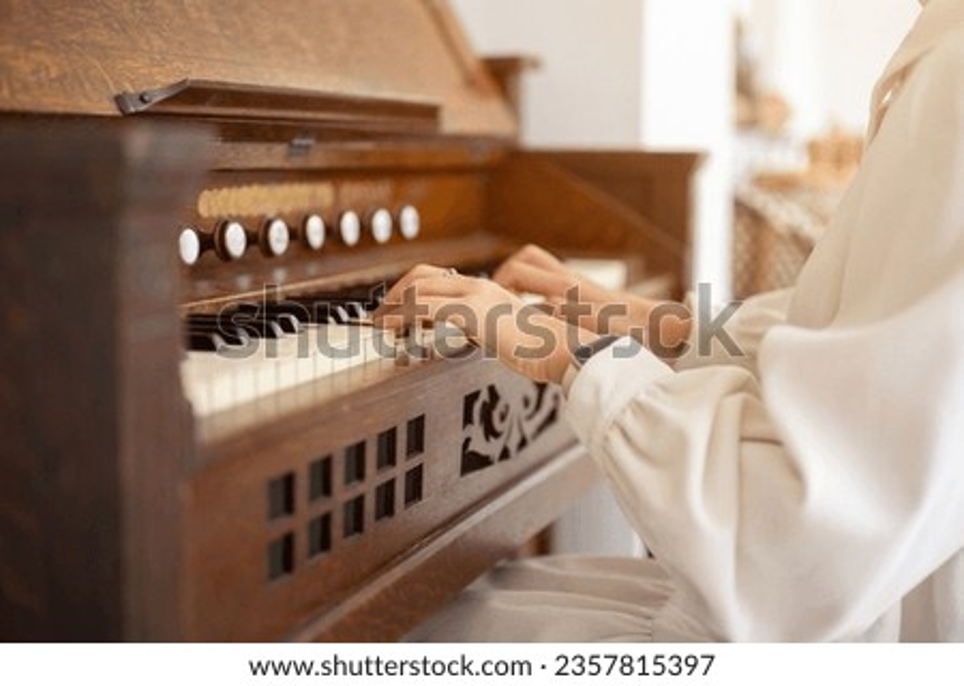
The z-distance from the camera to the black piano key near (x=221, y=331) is 214 centimetres.
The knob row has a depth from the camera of 273 centimetres.
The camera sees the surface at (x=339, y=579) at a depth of 209 centimetres.
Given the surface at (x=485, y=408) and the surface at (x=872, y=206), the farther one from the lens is the surface at (x=485, y=408).
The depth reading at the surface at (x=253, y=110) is 255 centimetres.
